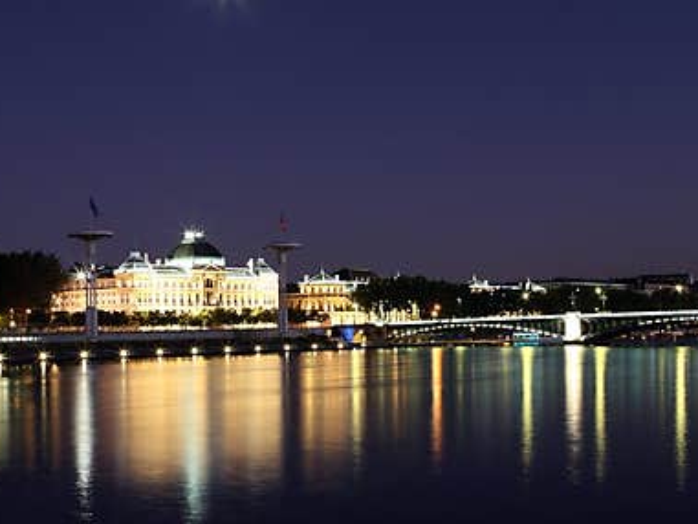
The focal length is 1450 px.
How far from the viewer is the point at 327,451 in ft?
129

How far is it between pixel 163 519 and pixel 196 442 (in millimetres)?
15429

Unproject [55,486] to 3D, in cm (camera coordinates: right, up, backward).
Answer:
(-639, -491, -3124)

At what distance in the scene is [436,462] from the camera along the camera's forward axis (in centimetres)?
3725

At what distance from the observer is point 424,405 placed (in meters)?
58.8

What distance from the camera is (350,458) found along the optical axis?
37564 millimetres

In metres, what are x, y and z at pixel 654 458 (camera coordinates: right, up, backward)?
(7.83, -5.07, -38.12)

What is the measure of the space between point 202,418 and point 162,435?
725cm

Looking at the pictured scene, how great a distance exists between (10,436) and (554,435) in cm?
1675

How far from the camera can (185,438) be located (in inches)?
1679

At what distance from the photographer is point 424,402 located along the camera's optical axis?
200 feet

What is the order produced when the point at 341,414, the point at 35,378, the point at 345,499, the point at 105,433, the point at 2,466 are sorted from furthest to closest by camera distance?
the point at 35,378, the point at 341,414, the point at 105,433, the point at 2,466, the point at 345,499

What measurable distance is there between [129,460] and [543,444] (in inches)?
500

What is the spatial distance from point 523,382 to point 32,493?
50.3 metres

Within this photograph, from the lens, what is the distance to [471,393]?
67.8m

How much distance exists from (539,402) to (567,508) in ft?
108

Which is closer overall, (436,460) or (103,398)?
(436,460)

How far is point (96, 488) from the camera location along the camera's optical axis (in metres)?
30.9

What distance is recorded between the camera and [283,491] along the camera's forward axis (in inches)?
1205

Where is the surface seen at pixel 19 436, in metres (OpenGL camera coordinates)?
(-9.86, -5.25, -42.78)

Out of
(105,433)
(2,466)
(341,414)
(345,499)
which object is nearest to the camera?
(345,499)

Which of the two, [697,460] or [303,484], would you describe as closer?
[303,484]
